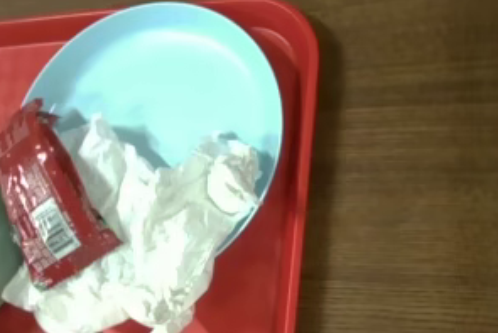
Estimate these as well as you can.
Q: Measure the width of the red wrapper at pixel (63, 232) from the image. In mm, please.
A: 46
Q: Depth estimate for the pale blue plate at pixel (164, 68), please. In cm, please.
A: 36
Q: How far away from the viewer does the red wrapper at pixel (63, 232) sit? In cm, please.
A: 31
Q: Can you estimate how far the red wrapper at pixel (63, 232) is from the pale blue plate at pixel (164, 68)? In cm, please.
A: 13
